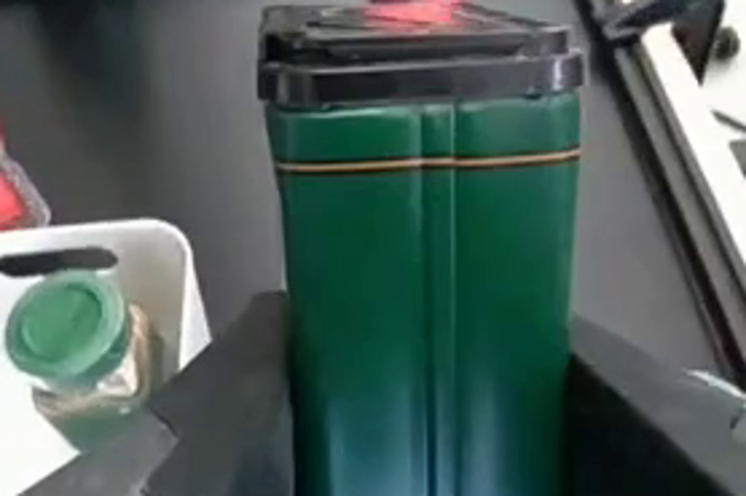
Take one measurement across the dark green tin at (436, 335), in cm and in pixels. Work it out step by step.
Physical span ≈ 2.8 cm
Opposite edges: (291, 335), (570, 335)
Span in pixels = 570 − 291 = 279 px
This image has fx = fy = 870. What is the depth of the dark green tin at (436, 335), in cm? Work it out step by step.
Depth = focal length × physical span ÷ span in pixels = 870 × 2.8 ÷ 279 = 8.7 cm
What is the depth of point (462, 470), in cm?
8.7
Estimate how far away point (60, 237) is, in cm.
38.8
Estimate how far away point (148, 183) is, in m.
0.509
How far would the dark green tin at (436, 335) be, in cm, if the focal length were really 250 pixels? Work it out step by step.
Depth = focal length × physical span ÷ span in pixels = 250 × 2.8 ÷ 279 = 2.5 cm
